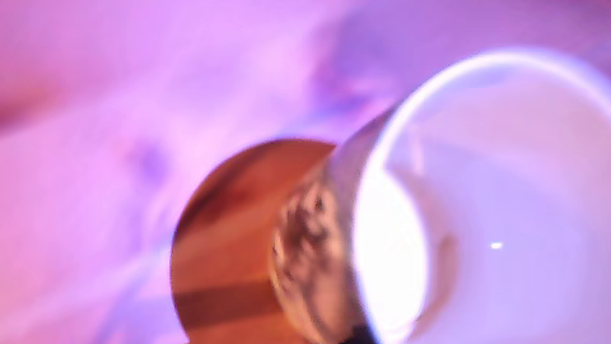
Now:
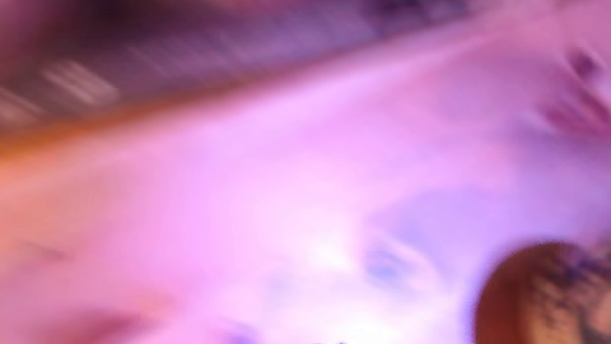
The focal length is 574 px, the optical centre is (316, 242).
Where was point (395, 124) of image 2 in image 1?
out of view
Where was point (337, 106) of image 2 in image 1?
out of view
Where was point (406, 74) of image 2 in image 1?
out of view
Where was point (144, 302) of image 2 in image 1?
[31, 72]
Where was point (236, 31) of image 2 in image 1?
out of view
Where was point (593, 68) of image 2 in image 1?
out of view
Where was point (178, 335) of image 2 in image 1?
[78, 124]
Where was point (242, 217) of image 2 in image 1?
out of view
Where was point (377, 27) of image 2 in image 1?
out of view
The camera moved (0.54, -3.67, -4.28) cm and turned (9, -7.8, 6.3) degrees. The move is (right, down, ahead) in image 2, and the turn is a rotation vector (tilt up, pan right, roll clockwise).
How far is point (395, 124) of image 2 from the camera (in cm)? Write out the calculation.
In image 1: out of view, so can't triangulate
Estimated depth ≈ 26.4 cm
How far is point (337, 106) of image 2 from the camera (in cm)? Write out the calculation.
In image 1: out of view, so can't triangulate
Estimated depth ≈ 25.9 cm
